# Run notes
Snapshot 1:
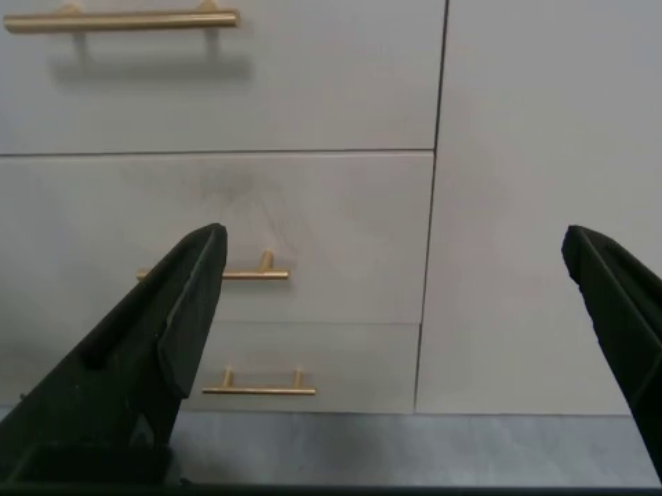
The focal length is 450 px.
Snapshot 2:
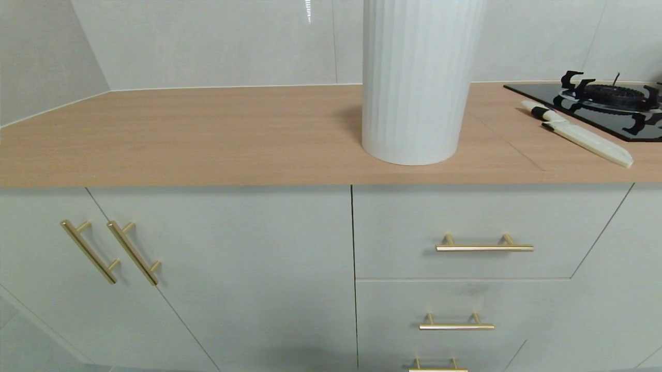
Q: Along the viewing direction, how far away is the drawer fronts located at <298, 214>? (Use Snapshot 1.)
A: Approximately 40.6 centimeters.
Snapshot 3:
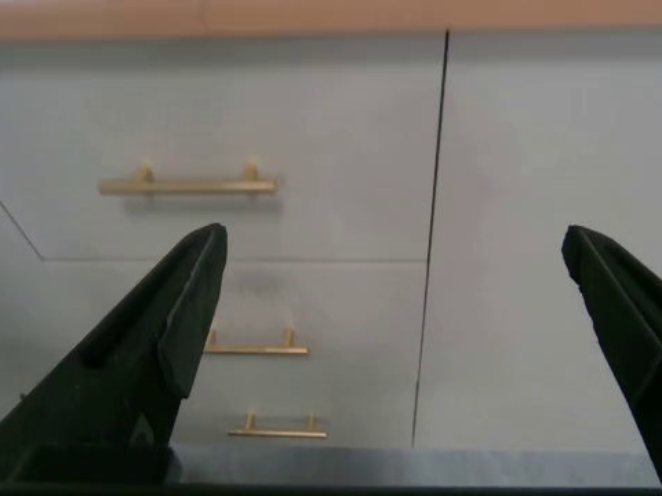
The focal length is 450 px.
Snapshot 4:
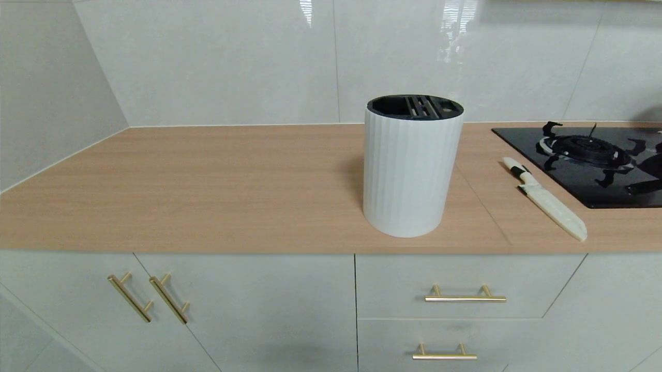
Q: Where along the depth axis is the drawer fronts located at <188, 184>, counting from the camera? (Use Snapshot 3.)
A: That's 35.9 centimeters.
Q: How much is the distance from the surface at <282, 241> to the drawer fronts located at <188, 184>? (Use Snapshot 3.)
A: Around 10.2 centimeters, point to point.
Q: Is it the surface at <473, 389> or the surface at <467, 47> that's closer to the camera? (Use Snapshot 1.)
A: The surface at <467, 47>.
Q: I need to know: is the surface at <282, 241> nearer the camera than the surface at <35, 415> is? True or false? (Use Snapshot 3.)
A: false
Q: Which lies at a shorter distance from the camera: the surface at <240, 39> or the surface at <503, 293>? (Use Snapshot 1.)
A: Going with the surface at <240, 39>.
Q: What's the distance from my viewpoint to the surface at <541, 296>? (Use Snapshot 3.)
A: 45.3 centimeters from the camera.
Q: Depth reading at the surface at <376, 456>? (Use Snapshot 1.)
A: Approximately 71.0 centimeters.
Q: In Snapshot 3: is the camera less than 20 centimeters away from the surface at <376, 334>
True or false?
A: false
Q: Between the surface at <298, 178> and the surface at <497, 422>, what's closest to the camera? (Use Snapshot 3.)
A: That would be the surface at <298, 178>.
